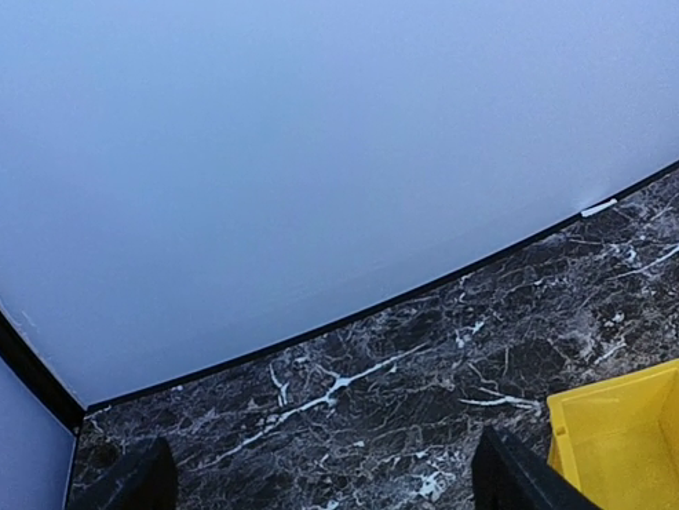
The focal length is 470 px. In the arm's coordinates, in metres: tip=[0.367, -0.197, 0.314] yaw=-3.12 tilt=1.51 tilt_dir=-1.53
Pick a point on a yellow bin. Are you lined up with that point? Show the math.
Yellow bin: at (636, 444)
Spot straight below the gripper: below the image
Gap right in the image ≈ 0.185 m
Gap up in the image ≈ 0.118 m
Image right, in the arm's axes = (cos(yaw), sin(yaw)) = (cos(-3.12), sin(-3.12)) = (-1.000, -0.022)
Image up, in the arm's axes = (-sin(yaw), cos(yaw)) = (0.022, -1.000)
Move = gap right × image right + gap up × image up = 0.185 × (-1.000, -0.022) + 0.118 × (0.022, -1.000) = (-0.182, -0.122) m
Target = tip + move = (0.367, -0.197) + (-0.182, -0.122) = (0.185, -0.319) m
Distance to move = √((-0.182)² + (-0.122)²) = 0.219 m
Lined up (within 0.02 m)? 0.219 ≥ 0.02, so no
